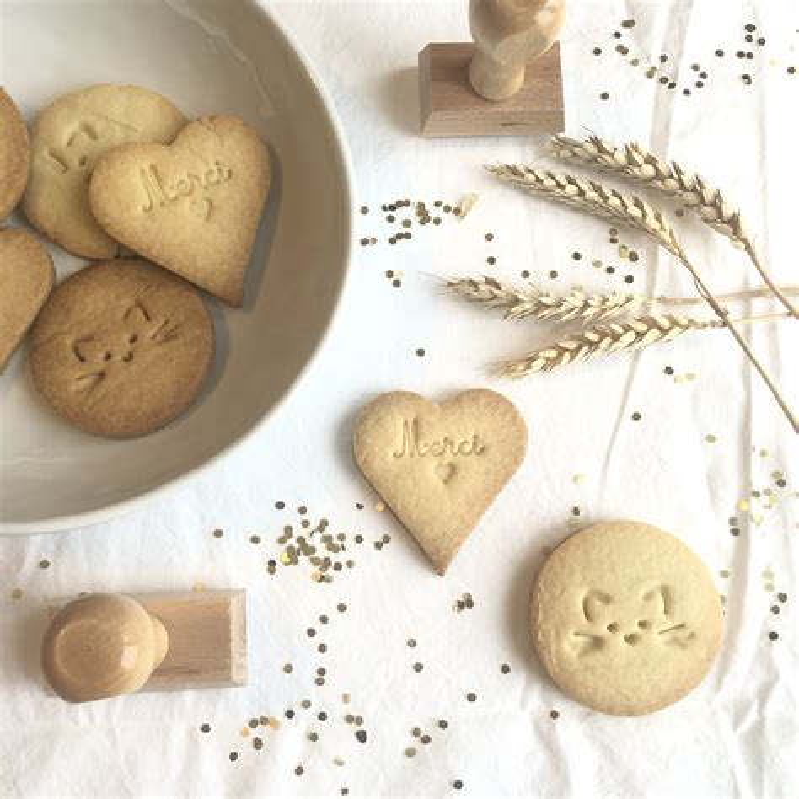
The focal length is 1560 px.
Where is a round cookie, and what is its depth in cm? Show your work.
Location: (626, 617)
Opposite edges: (563, 541), (685, 695)
Apparent size = √((685 - 563)² + (695 - 541)²) = 196 px
True size ≈ 6.8 cm
Depth = focal length × true size / apparent size = 1560 × 6.8 / 196 = 54.1 cm
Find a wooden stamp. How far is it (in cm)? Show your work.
Location: (145, 643)
Opposite edges: (42, 653), (245, 634)
Apparent size = √((245 - 42)² + (653 - 634)²) = 204 px
True size ≈ 6.5 cm
Depth = focal length × true size / apparent size = 1560 × 6.5 / 204 = 49.7 cm
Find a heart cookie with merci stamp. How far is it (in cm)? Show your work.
Location: (189, 201)
Opposite edges: (91, 177), (260, 218)
Apparent size = √((260 - 91)² + (218 - 177)²) = 174 px
True size ≈ 5.8 cm
Depth = focal length × true size / apparent size = 1560 × 5.8 / 174 = 52.0 cm
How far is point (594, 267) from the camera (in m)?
0.564
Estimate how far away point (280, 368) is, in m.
0.520
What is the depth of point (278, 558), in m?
0.548
